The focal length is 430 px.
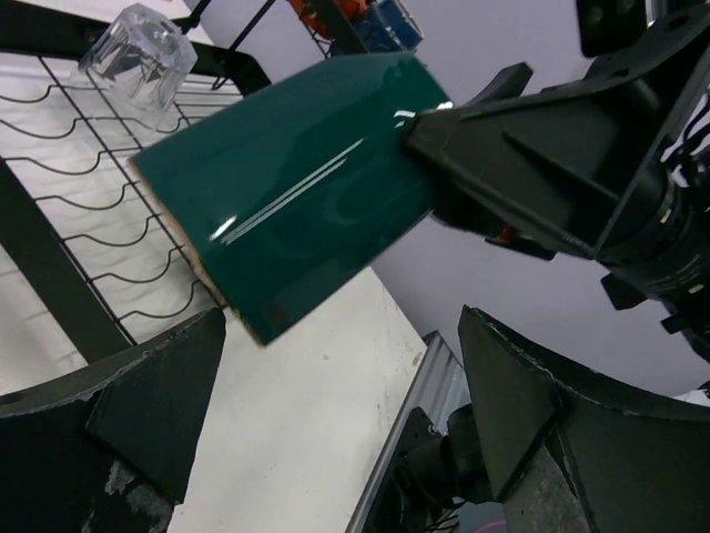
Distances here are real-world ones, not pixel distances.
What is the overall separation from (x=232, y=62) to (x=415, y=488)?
58.5 centimetres

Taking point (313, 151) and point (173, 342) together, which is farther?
point (313, 151)

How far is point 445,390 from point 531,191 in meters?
0.574

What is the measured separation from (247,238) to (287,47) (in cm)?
66.9

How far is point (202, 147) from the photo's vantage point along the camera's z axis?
0.443 ft

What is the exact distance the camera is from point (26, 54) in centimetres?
37.3

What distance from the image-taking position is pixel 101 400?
0.255ft

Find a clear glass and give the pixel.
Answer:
(140, 53)

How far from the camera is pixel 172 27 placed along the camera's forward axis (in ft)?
1.292

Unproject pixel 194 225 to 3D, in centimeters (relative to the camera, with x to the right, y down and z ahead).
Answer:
(-4.9, -1.3, 12.6)

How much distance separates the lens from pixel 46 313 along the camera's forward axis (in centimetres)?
30.4

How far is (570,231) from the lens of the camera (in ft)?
0.531

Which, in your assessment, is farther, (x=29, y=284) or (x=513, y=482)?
(x=29, y=284)

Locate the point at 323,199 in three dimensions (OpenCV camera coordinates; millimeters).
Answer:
(-13, -23, 141)

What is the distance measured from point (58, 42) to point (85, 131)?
83 millimetres

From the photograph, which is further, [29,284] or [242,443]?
[242,443]

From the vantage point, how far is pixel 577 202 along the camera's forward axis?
0.162 meters

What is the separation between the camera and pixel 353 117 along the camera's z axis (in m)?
0.145
